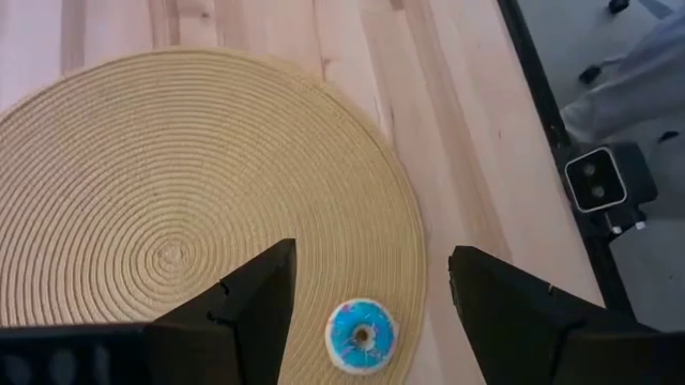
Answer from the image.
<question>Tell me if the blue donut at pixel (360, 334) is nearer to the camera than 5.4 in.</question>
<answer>No</answer>
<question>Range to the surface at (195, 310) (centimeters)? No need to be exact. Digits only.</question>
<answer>6</answer>
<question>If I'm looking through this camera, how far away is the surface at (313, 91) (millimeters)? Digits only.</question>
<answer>299</answer>
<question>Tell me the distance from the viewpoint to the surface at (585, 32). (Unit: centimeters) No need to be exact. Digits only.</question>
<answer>140</answer>
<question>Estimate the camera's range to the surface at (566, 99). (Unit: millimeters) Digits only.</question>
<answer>324</answer>
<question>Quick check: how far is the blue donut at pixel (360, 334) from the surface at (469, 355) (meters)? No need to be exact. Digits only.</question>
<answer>0.08</answer>
